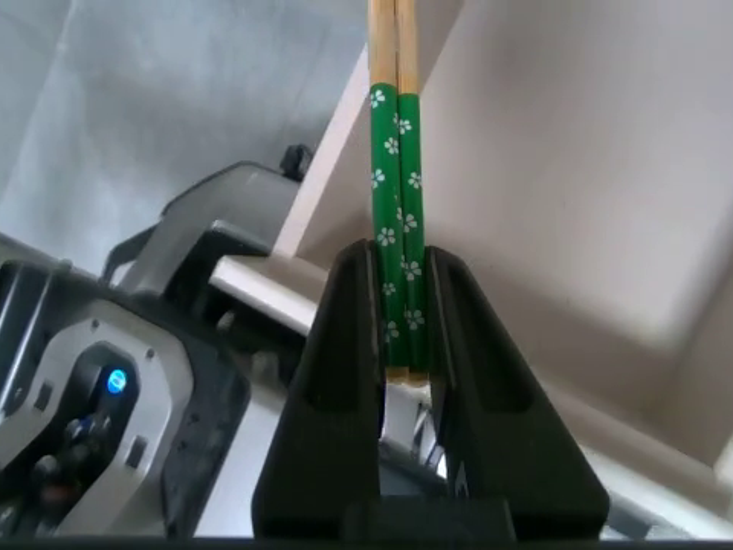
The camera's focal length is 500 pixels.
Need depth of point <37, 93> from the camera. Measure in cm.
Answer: 105.7
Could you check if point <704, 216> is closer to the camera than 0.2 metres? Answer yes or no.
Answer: no
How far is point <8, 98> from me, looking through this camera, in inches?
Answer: 40.0
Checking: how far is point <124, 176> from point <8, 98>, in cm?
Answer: 27.8
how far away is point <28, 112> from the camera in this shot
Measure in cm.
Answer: 106.4
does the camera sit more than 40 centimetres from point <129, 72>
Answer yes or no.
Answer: yes
